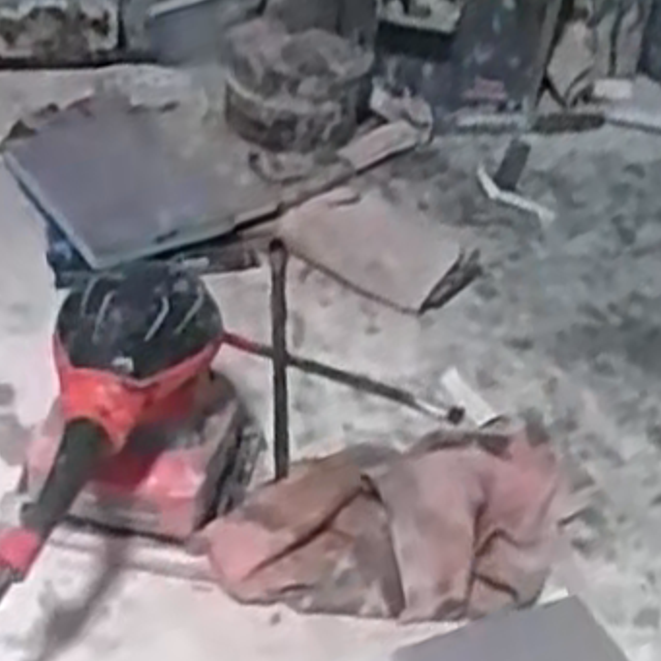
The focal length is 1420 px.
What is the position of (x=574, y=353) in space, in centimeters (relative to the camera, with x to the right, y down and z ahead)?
(15.0, 1.4, 86.8)

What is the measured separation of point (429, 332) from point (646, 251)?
0.196 meters

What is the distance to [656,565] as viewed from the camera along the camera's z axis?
73.9cm

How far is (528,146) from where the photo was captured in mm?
1093

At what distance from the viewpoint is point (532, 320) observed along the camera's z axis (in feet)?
2.958

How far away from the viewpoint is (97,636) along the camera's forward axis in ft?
2.175

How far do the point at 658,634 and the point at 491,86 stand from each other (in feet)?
1.800

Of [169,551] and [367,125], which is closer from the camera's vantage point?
[169,551]

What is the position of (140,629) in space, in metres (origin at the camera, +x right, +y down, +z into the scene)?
(-0.089, 0.141, 0.670)

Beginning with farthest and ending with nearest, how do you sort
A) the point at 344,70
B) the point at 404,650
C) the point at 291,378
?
the point at 344,70
the point at 291,378
the point at 404,650

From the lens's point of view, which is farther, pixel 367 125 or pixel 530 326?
pixel 367 125

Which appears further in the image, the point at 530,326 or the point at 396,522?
the point at 530,326

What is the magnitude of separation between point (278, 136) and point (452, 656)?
48.5 centimetres

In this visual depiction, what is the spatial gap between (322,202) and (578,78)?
12.76 inches

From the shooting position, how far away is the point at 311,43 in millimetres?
1047

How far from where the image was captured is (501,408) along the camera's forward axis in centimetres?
81.9

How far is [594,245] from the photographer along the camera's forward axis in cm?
98.8

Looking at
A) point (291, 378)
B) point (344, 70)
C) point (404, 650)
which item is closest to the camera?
point (404, 650)

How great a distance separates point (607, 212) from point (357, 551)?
16.80 inches

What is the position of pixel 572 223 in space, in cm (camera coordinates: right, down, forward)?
(17.3, -7.6, 101.4)

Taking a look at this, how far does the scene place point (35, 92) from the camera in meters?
1.112

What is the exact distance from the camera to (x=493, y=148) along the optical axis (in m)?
1.084

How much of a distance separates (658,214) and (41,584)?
55.8 cm
